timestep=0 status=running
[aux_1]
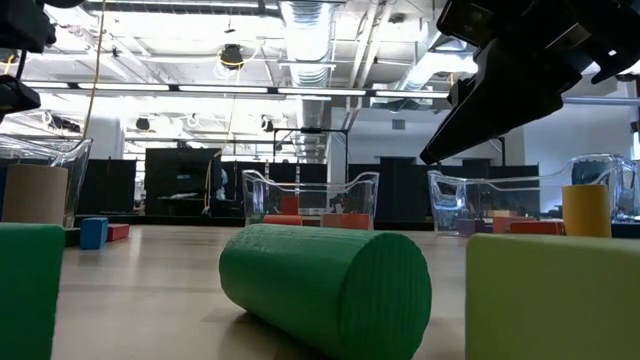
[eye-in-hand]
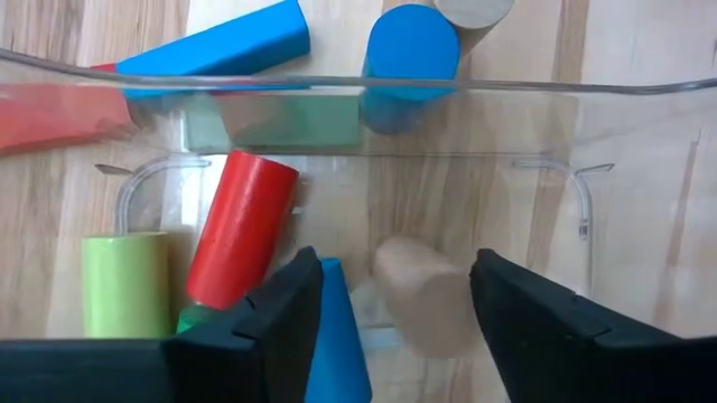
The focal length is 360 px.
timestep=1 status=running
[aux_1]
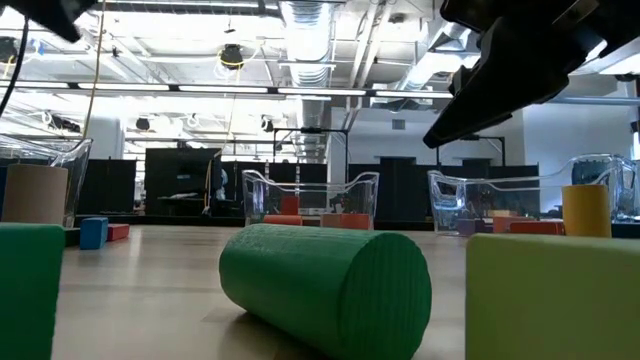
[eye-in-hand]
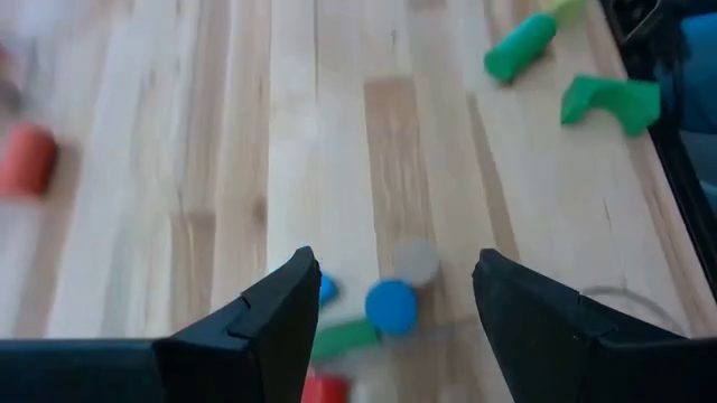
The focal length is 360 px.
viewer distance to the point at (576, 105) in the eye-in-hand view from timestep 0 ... 18.5cm
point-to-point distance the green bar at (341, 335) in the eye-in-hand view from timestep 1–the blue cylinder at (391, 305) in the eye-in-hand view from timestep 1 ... 5.9cm
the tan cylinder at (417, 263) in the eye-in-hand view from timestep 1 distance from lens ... 21.5cm
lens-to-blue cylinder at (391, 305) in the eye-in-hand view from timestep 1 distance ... 20.7cm
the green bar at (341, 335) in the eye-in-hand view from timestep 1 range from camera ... 24.5cm
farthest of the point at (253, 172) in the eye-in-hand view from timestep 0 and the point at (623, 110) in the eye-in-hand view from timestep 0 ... the point at (623, 110) in the eye-in-hand view from timestep 0
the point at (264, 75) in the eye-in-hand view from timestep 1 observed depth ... 34.3cm
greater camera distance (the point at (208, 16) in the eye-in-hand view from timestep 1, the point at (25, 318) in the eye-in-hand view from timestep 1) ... the point at (208, 16) in the eye-in-hand view from timestep 1
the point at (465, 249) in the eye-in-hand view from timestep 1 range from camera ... 27.5cm
